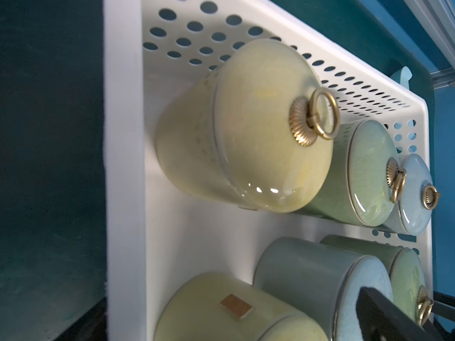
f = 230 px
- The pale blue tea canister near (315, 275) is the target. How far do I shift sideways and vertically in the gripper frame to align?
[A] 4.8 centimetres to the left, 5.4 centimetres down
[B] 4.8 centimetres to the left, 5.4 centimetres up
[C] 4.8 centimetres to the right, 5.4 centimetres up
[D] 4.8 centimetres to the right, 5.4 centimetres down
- [D]
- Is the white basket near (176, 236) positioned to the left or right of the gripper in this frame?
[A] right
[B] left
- [B]
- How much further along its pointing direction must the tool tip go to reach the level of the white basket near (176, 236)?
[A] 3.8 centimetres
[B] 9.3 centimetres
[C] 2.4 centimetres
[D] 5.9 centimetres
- [D]
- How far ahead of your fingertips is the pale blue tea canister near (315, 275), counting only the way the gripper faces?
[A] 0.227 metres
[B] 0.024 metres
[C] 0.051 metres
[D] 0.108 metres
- [C]
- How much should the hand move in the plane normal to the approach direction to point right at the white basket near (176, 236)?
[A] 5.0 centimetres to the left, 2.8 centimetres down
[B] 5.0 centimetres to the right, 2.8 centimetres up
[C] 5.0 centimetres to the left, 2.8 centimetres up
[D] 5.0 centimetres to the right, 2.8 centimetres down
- [A]
